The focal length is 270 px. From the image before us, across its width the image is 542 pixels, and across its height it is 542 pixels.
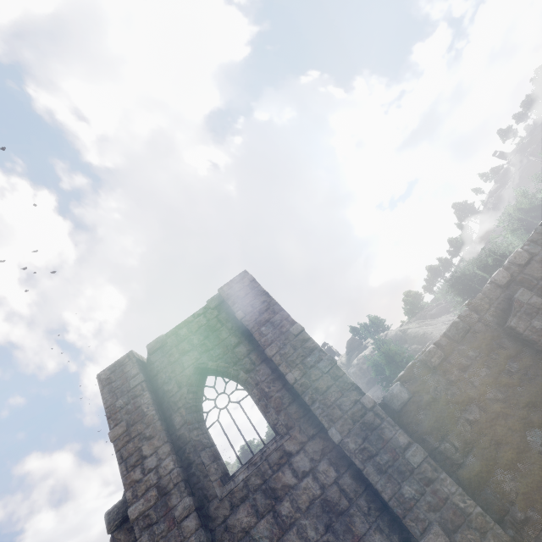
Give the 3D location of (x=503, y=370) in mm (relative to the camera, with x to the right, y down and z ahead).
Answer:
(5794, 2480, 6754)

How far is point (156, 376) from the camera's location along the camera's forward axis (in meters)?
8.59

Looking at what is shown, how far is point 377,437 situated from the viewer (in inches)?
244

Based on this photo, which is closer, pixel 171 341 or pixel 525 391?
pixel 525 391

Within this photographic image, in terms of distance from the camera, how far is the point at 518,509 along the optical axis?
209 inches

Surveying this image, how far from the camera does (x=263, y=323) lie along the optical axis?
8.59 m

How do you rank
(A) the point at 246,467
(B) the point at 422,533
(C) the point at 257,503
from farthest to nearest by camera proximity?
(A) the point at 246,467 → (C) the point at 257,503 → (B) the point at 422,533

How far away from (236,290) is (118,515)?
6.47m

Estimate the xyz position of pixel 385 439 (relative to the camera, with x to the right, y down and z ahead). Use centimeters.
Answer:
(260, 381, 614)

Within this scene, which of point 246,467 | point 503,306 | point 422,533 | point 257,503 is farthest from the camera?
point 503,306

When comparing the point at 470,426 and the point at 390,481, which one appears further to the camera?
the point at 470,426

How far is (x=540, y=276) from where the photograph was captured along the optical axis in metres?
8.00

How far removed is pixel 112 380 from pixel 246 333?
4.40 metres

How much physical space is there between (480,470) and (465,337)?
3.06m

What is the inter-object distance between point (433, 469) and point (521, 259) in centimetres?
680

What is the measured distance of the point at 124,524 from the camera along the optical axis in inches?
252

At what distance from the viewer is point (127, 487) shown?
658cm

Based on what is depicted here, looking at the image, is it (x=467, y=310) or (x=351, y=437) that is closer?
(x=351, y=437)

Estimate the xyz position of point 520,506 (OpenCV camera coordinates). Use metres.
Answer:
(4.89, 4.63, 5.32)

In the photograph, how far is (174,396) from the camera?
26.4 feet

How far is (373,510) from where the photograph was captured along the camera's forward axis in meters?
5.69

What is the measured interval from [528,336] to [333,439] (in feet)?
18.3

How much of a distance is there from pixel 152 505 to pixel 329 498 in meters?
4.03
